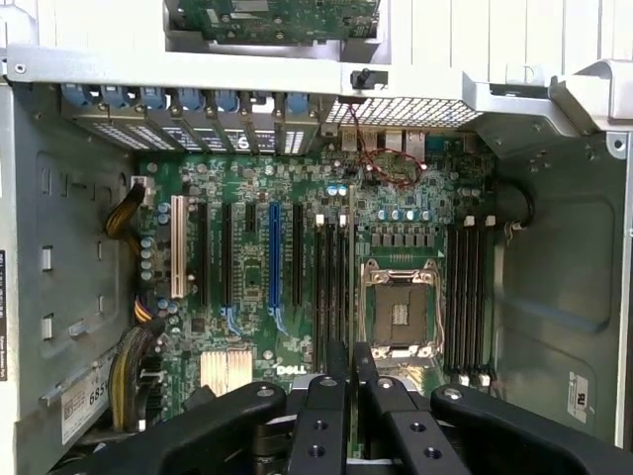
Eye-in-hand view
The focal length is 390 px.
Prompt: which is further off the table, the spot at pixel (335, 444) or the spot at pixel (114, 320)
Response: the spot at pixel (335, 444)

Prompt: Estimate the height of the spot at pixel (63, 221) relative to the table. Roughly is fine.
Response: roughly 108 millimetres

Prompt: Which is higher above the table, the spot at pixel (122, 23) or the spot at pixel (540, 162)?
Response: the spot at pixel (540, 162)

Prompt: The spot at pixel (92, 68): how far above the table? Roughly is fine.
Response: roughly 163 millimetres

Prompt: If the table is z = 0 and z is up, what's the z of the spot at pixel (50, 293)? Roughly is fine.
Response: roughly 119 millimetres

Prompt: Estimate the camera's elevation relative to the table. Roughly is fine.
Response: roughly 355 millimetres

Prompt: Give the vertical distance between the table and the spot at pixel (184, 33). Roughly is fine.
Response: roughly 37 millimetres

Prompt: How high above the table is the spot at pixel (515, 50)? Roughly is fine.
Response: roughly 0 millimetres

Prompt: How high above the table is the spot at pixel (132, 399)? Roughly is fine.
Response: roughly 69 millimetres

